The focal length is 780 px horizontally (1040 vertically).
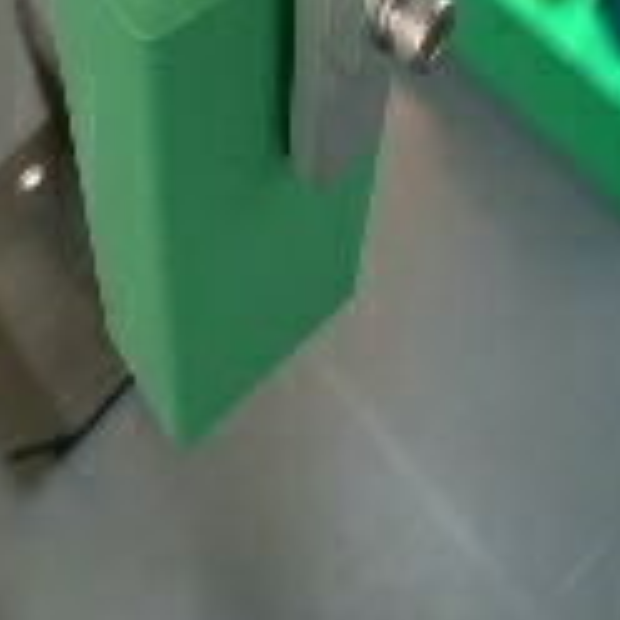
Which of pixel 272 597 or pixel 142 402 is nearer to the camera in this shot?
pixel 272 597

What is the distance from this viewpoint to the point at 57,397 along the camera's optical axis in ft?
1.161

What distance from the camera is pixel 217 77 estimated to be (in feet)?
0.414

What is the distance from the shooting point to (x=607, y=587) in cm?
34.3

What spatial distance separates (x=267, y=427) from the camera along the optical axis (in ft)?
1.183

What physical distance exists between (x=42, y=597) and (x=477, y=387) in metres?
0.206

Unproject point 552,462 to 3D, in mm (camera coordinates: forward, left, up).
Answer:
(361, -107, -50)

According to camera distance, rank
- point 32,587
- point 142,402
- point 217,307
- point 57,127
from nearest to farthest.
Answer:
1. point 217,307
2. point 32,587
3. point 142,402
4. point 57,127

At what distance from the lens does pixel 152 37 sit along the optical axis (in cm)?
11.3

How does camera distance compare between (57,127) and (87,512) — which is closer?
(87,512)

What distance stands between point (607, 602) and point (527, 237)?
133mm

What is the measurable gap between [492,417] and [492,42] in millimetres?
148

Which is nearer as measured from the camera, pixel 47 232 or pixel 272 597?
pixel 272 597

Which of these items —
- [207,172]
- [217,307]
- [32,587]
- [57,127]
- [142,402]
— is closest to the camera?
[207,172]

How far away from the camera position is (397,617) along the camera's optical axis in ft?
1.097

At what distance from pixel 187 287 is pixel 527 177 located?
29.6 cm

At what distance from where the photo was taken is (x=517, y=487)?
0.356m

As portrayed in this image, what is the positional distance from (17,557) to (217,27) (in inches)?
10.60

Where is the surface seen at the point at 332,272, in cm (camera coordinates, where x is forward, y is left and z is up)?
(19.4, -0.5, 0.7)

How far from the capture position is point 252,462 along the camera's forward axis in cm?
35.5

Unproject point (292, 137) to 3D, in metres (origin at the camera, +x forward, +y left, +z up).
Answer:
(0.143, 0.003, 0.024)

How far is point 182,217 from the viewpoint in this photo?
0.463ft

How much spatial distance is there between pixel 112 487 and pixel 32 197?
0.124 m
